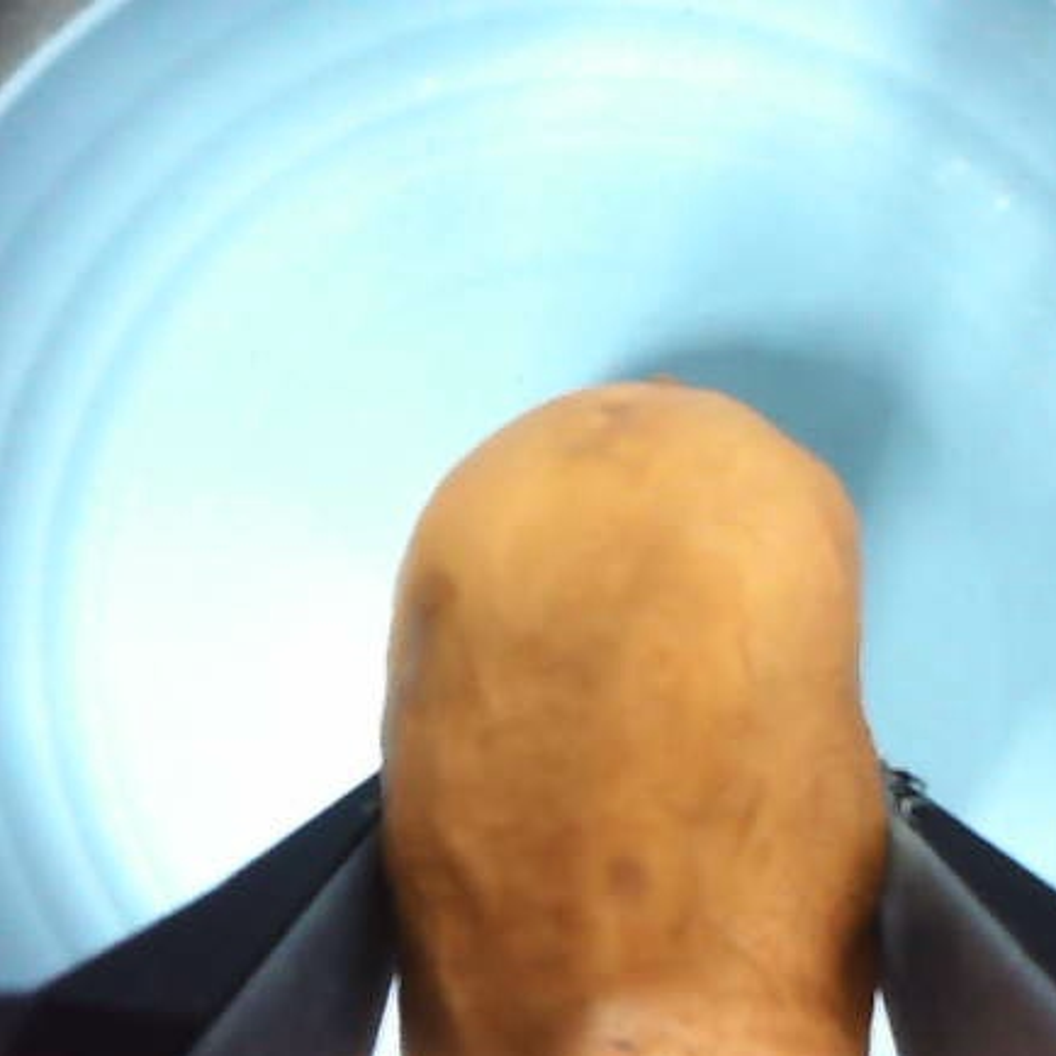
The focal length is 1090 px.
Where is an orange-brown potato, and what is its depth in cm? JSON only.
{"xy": [633, 804], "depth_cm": 9.2}
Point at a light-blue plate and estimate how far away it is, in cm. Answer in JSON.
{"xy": [244, 261], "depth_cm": 14.6}
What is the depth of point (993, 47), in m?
0.126
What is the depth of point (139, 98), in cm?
13.3
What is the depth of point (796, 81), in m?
0.136
